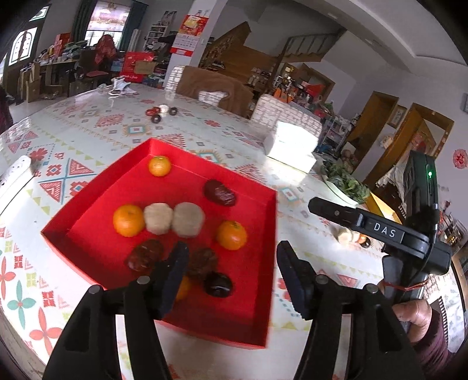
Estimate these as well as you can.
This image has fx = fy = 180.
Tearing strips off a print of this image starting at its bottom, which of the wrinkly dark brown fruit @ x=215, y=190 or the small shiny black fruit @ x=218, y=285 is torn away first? the small shiny black fruit
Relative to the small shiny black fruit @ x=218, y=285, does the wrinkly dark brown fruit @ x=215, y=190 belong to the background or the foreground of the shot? the background
